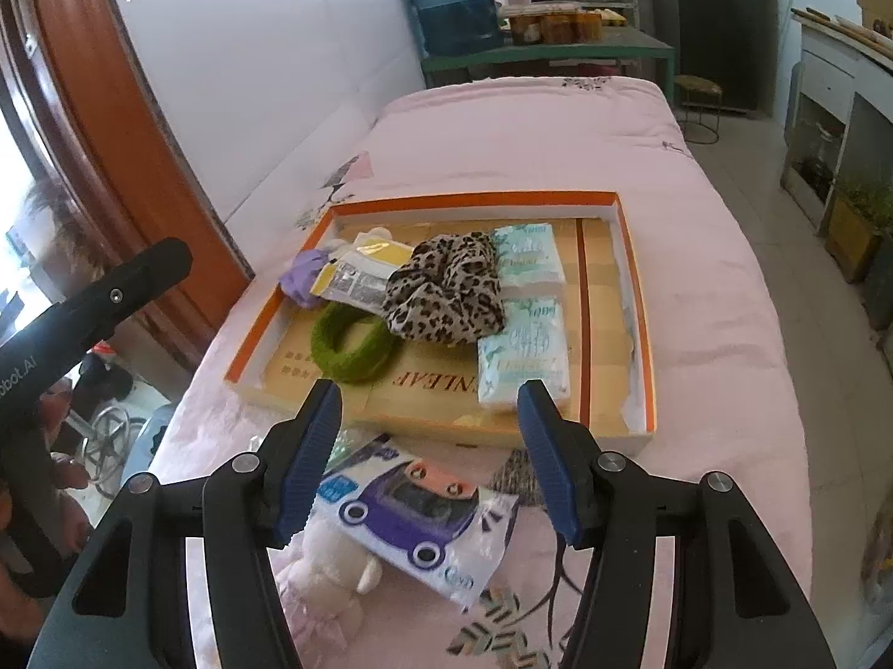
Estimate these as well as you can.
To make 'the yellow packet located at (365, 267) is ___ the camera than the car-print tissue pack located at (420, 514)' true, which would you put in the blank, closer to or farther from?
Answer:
farther from
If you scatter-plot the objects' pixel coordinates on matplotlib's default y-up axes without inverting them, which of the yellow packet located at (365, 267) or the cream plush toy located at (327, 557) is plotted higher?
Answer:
the cream plush toy
